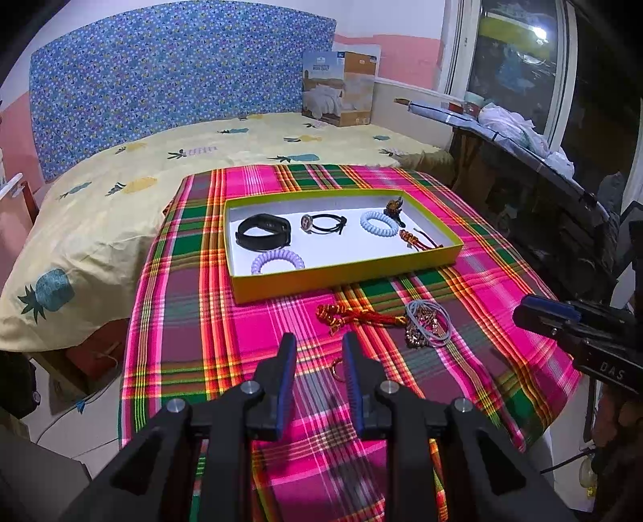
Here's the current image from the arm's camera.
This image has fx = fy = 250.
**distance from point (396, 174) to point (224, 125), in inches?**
42.9 inches

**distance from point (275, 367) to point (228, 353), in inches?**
4.3 inches

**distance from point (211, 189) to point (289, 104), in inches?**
57.2 inches

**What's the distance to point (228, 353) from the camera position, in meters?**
0.181 meters

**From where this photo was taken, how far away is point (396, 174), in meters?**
0.524 meters

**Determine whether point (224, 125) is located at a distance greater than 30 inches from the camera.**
yes

